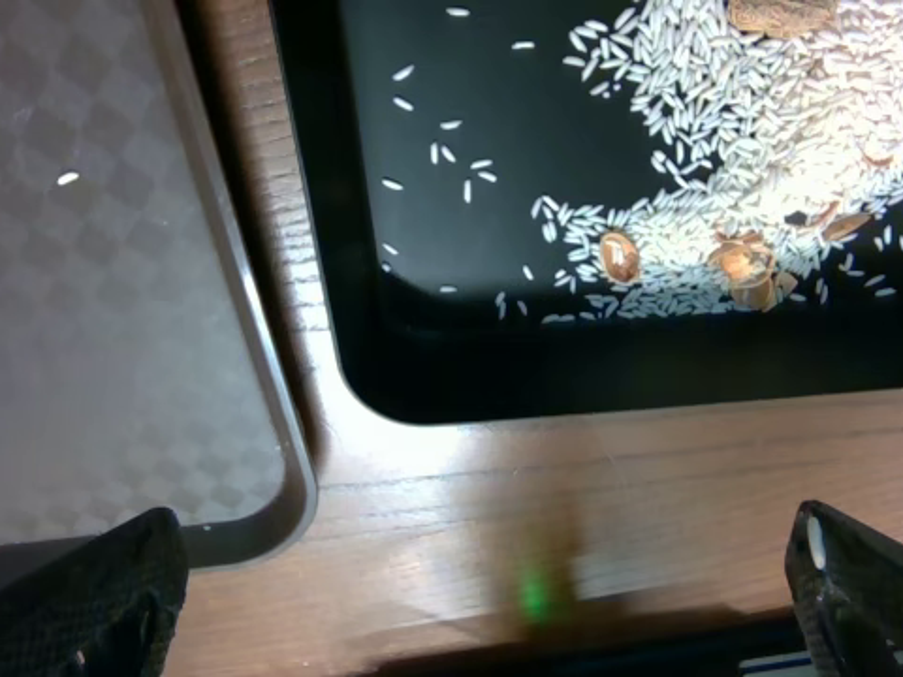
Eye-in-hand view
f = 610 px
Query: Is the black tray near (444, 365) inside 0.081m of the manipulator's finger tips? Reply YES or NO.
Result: NO
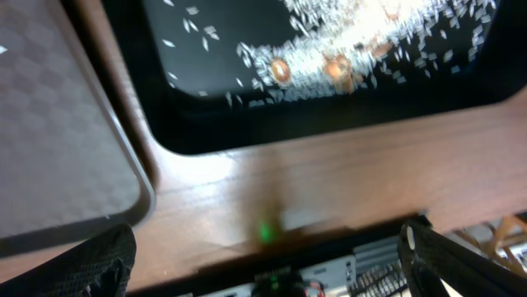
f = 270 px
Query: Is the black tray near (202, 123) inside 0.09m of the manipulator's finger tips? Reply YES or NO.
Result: NO
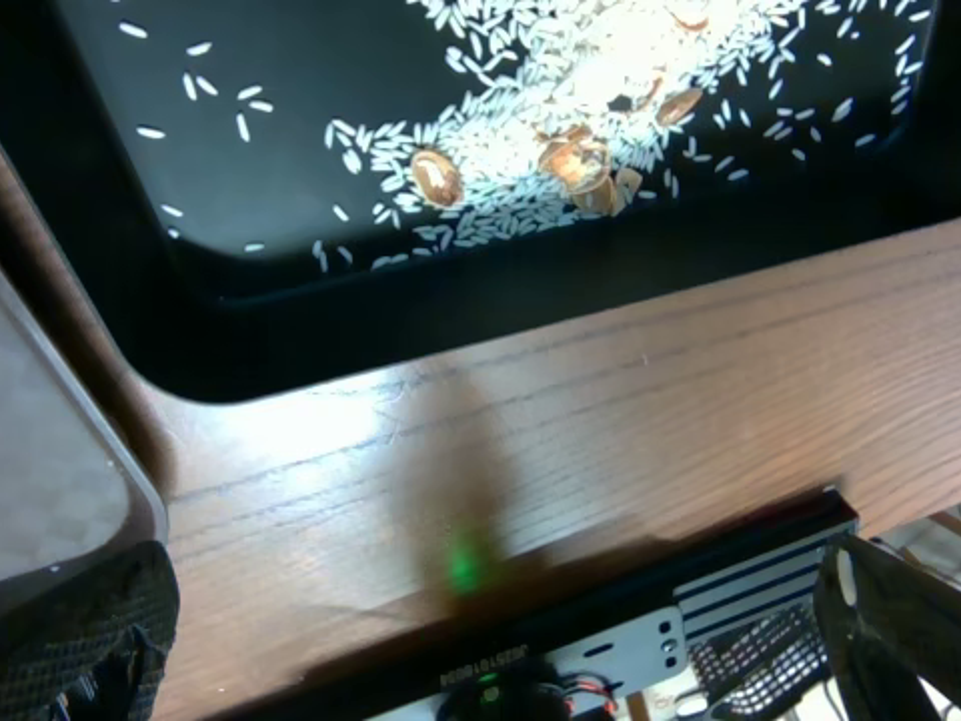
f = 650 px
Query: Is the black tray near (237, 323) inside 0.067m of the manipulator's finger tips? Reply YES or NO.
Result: NO
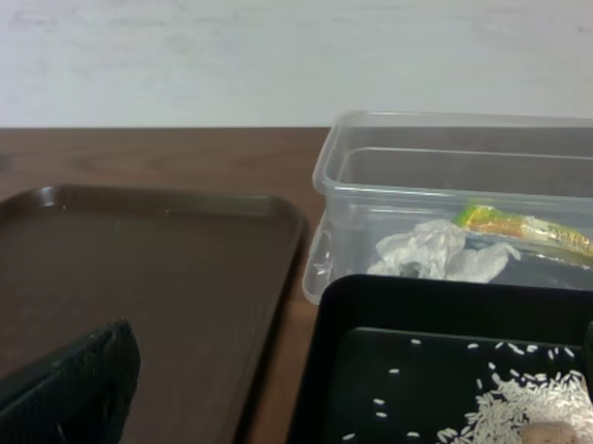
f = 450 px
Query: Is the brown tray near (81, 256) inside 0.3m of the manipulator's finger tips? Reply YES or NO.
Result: NO
